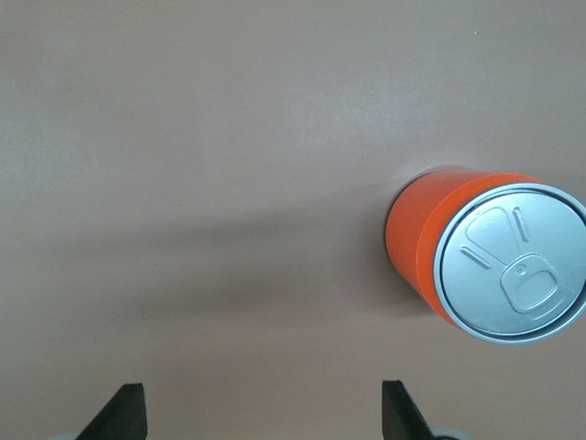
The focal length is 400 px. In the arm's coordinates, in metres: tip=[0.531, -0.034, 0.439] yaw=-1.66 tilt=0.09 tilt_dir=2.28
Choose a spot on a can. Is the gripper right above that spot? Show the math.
Can: at (501, 250)
Spot straight below the gripper: (299, 227)
Offset right in the picture ≈ 0.204 m
Offset up in the picture ≈ 0.006 m, after correcting for the viewing angle (in raw pixels, the point is below the landing spot)
Picture right, in the arm's axes = (cos(yaw), sin(yaw)) = (cos(-1.66), sin(-1.66)) = (-0.089, -0.996)
Picture up, in the arm's axes = (-sin(yaw), cos(yaw)) = (0.996, -0.089)
Move = offset right × picture right + offset up × picture up = 0.204 × (-0.089, -0.996) + 0.006 × (0.996, -0.089) = (-0.012, -0.204) m
Goal = tip + move = (0.531, -0.034) + (-0.012, -0.204) = (0.519, -0.238) m
Distance to move = √((-0.012)² + (-0.204)²) = 0.204 m
Lined up (within 0.02 m)? 0.204 ≥ 0.02, so no
